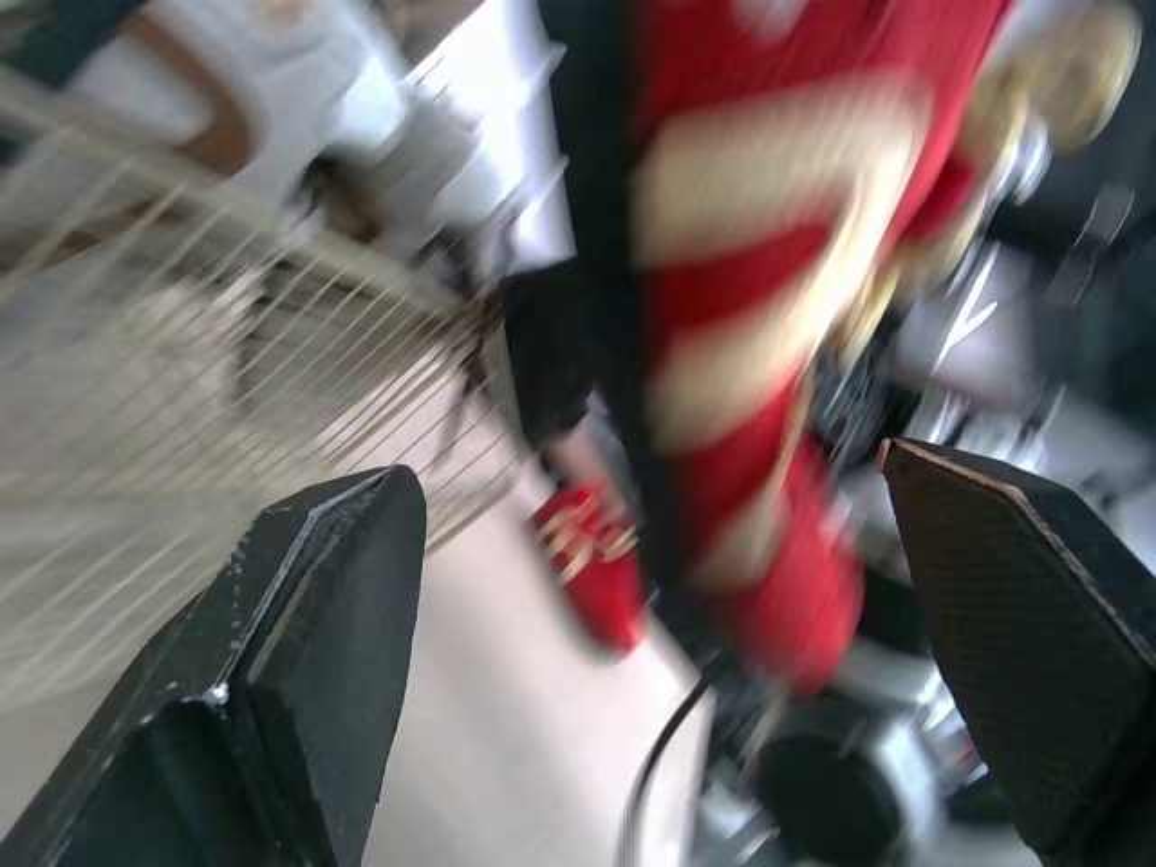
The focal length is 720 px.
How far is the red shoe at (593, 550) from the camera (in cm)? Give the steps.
Real span: about 14.9 cm
Edge pixels: (565, 490), (638, 643)
Span in pixels = sqrt((638 - 565)^2 + (643 - 490)^2) = 170 px
Depth = focal length * real span / span in pixels = 720 * 14.9 / 170 = 63.1 cm
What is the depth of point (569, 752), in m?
0.428
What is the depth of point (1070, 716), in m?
0.064
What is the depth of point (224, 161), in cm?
15.3
